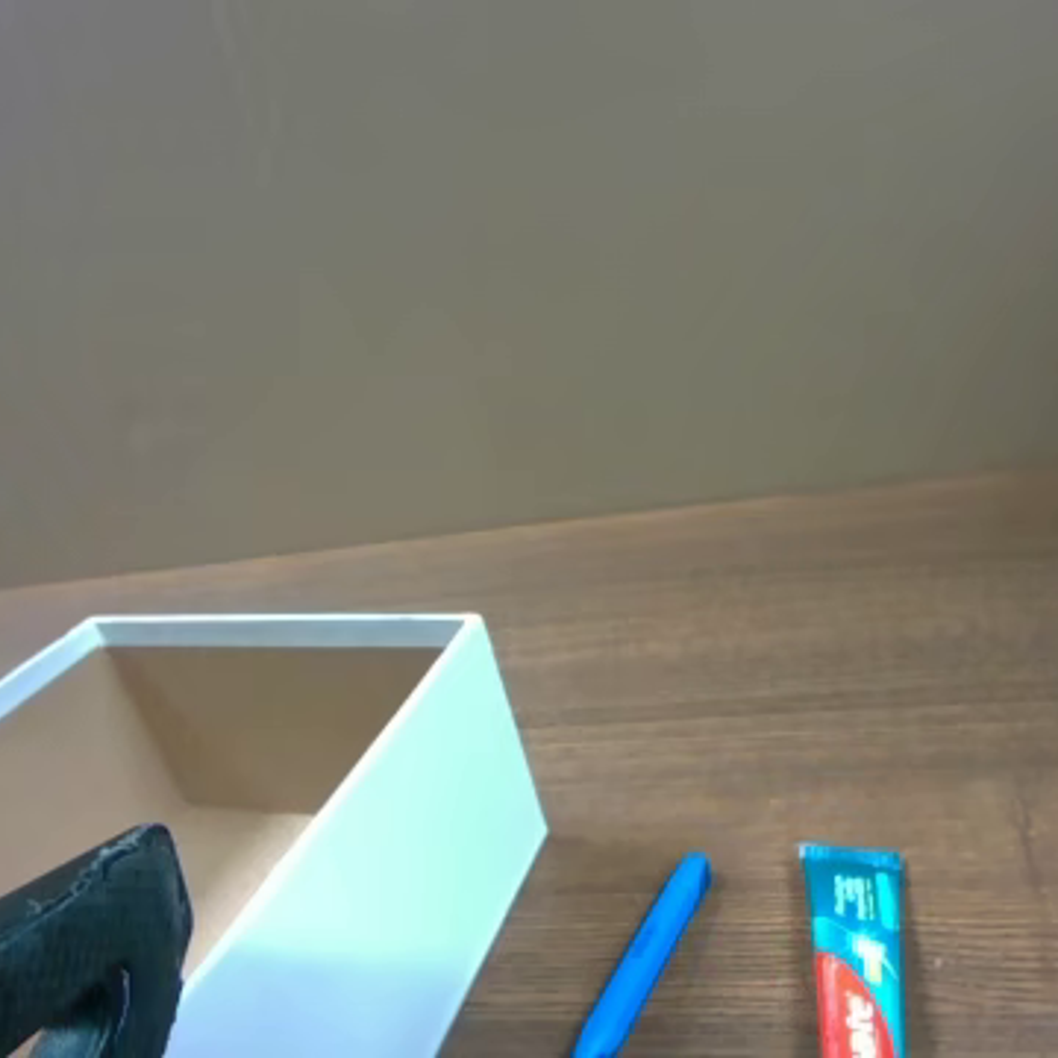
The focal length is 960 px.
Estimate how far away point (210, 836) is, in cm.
40.8
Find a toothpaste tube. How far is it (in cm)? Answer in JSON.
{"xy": [856, 877], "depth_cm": 31.8}
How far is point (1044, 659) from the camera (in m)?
0.421
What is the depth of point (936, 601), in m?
0.478
